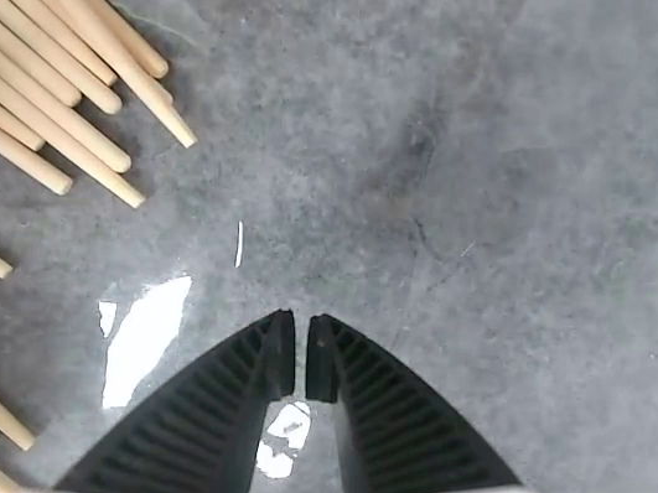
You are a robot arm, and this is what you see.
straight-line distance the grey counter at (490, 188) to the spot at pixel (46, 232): 13.2 cm.
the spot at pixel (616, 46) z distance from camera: 15.7 cm.
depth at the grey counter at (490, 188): 16.5 cm.
